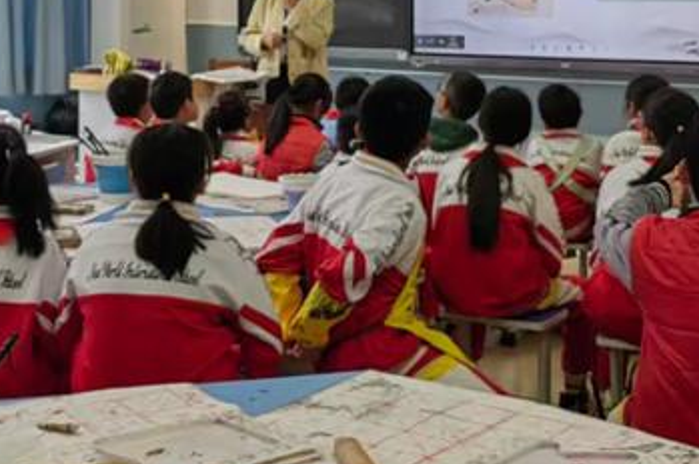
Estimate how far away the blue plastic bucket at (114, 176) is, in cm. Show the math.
Edges: (115, 149), (115, 196)
Real size ≈ 14.9 cm
Apparent size = 196 - 149 = 47 px
Focal length ≈ 1250 px
Distance from the camera = focal length * real size / apparent size = 1250 * 14.9 / 47 = 396.3 cm
